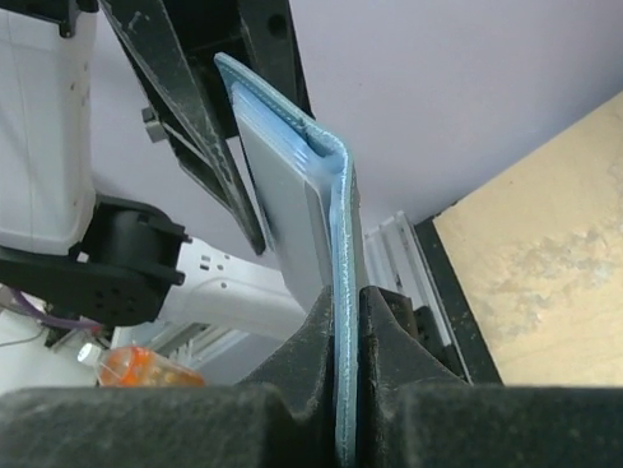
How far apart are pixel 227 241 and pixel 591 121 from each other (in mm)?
556

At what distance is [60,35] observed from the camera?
282mm

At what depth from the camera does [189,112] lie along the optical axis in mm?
192

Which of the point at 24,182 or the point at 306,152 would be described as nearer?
the point at 306,152

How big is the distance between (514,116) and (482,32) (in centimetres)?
13.4

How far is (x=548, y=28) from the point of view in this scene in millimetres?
608

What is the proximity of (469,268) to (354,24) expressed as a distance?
339mm

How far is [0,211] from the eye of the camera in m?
0.359

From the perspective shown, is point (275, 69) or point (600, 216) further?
point (600, 216)

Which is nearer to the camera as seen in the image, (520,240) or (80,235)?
(80,235)

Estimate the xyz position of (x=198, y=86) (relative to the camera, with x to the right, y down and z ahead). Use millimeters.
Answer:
(-42, -56, 194)

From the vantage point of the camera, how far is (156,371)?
0.808m

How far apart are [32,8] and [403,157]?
53.6cm

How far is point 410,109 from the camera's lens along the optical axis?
0.676 metres

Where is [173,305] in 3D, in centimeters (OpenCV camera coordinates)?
(-11.5, 6.0, 43.0)

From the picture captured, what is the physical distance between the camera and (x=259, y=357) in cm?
83.5

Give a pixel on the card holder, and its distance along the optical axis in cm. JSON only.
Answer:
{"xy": [344, 184], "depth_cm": 12.3}

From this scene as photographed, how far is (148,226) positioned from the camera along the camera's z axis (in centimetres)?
43.6
